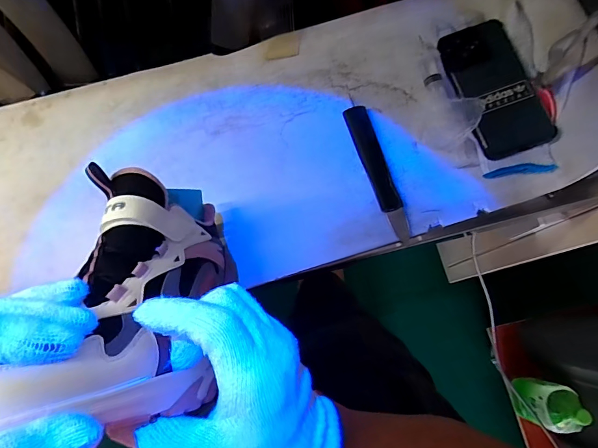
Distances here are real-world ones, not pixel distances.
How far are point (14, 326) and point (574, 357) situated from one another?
93.7cm

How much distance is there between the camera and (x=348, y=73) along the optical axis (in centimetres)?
47.2

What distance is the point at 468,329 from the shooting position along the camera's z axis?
0.998 m

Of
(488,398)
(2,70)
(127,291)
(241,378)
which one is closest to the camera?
(241,378)

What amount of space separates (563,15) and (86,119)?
564mm

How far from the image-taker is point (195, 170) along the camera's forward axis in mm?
457

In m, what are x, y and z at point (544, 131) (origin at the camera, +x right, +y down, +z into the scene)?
(0.270, -0.102, 0.418)

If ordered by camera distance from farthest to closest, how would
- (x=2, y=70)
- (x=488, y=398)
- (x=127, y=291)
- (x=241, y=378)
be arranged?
(x=488, y=398) → (x=2, y=70) → (x=127, y=291) → (x=241, y=378)

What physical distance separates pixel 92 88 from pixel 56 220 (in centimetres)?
17.2

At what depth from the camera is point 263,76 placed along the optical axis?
0.479 meters

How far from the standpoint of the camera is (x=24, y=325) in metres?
0.200

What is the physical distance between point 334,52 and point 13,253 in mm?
447

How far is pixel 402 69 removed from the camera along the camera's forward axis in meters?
0.465

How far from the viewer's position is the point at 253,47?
1.593 feet

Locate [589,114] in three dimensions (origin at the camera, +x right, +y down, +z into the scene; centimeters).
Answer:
(29.3, -11.0, 38.1)

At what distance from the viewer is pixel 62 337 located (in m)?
0.201

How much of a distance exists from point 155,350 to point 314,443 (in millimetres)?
121

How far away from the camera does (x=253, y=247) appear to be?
43.2 cm

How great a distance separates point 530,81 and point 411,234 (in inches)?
8.45

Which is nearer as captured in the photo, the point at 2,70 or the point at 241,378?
the point at 241,378

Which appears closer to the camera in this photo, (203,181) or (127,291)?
(127,291)

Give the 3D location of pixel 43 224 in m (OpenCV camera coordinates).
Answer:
(-0.298, 0.000, 0.454)

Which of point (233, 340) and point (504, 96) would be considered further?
point (504, 96)
